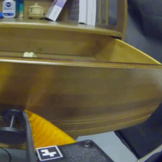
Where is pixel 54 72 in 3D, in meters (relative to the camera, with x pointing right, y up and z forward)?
(-0.025, 0.009, 0.124)

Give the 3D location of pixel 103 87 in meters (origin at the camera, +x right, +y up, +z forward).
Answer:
(0.028, -0.010, 0.159)

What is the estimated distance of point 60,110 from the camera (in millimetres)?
156

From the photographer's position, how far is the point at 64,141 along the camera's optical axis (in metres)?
0.098

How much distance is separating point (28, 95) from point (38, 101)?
1.4 centimetres

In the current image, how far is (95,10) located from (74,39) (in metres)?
0.187

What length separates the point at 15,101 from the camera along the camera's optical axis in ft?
0.422

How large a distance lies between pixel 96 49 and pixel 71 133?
34.3cm

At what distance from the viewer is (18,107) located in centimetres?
13.5

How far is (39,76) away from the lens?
121 millimetres

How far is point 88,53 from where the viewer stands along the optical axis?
469mm

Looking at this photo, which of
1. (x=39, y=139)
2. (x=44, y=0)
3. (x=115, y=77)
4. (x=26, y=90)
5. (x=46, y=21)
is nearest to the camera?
(x=39, y=139)

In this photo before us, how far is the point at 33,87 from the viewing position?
0.412 ft

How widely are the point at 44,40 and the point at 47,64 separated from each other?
313mm

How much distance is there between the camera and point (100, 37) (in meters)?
0.421

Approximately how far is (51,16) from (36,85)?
0.410 meters

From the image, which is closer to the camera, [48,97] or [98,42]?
[48,97]

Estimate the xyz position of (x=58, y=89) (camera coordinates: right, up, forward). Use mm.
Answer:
(-23, -9, 136)

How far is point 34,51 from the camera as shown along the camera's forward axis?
1.316 feet

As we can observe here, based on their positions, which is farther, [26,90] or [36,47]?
[36,47]

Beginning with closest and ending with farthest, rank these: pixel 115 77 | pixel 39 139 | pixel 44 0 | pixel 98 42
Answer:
pixel 39 139, pixel 115 77, pixel 98 42, pixel 44 0

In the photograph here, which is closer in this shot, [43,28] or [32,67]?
[32,67]

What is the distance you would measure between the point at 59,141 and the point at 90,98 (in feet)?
0.244
